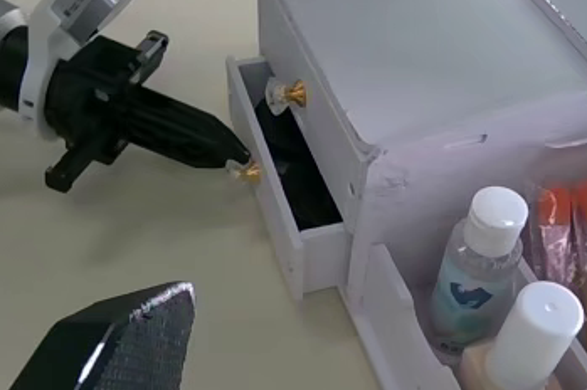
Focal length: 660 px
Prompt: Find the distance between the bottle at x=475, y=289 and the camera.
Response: It's 12.0 in away.

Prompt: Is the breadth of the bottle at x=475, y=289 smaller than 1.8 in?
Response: yes

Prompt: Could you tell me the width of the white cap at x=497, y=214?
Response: 0.9 in wide.

